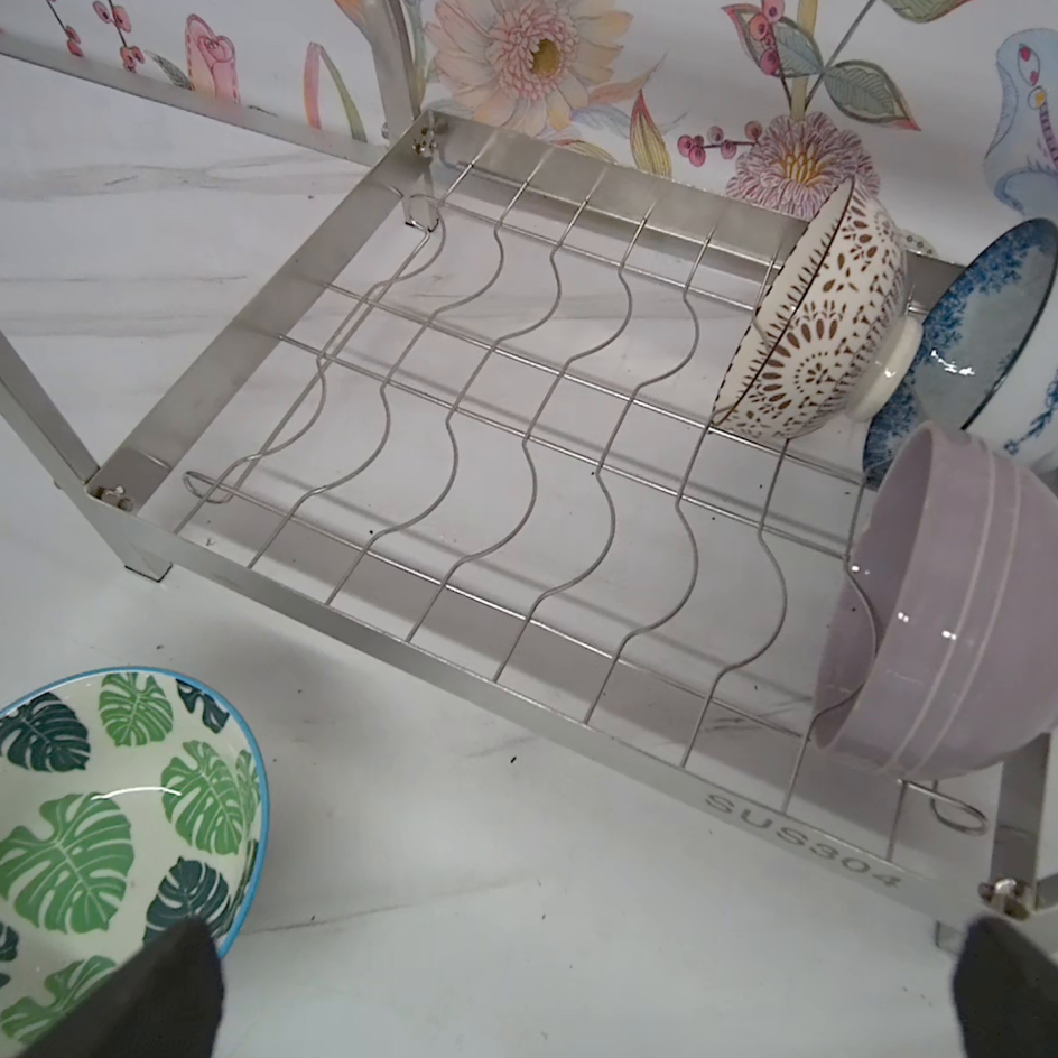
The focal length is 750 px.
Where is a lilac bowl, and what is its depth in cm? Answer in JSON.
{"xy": [976, 614], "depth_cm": 20.6}
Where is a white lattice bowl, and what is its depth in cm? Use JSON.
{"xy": [816, 334], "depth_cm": 29.3}
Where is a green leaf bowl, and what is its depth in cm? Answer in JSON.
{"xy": [58, 882], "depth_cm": 27.5}
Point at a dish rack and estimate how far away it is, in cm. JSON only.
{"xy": [804, 848], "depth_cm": 25.2}
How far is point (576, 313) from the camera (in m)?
0.446
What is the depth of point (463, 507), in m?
0.377
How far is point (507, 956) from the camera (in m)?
0.279
